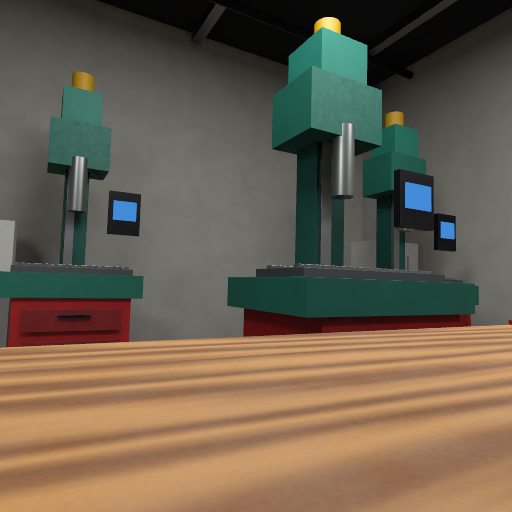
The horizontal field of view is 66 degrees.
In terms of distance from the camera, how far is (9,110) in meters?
3.928

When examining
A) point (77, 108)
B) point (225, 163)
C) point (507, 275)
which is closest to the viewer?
point (77, 108)

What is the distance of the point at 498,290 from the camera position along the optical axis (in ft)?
13.973

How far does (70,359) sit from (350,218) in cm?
590.8

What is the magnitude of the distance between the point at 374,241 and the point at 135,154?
301.5cm

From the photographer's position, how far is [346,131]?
2445mm

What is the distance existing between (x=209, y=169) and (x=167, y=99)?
0.944 m

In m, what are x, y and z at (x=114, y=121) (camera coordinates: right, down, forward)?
(-1.576, -1.498, 4.408)

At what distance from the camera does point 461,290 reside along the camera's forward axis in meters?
2.262

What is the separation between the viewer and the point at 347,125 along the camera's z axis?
2.448 m

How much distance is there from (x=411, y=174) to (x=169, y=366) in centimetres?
248.1

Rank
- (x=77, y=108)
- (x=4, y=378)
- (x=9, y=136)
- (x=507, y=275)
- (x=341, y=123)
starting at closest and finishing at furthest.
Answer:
(x=4, y=378)
(x=341, y=123)
(x=77, y=108)
(x=9, y=136)
(x=507, y=275)

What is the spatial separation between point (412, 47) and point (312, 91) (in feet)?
11.884

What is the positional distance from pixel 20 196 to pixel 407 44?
15.980 feet

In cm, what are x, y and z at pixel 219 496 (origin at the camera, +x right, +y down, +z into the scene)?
(-1.3, 8.3, 13.7)

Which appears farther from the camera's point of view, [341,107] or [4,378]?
[341,107]

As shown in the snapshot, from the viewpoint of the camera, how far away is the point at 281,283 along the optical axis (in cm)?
193.2

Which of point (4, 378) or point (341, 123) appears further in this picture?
point (341, 123)

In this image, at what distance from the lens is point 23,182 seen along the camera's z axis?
12.979ft

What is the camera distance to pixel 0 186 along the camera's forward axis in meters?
3.861

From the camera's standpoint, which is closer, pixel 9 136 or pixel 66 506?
pixel 66 506

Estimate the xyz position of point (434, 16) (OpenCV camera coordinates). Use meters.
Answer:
(2.024, -2.716, 4.488)

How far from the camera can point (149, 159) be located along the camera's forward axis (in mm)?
4576
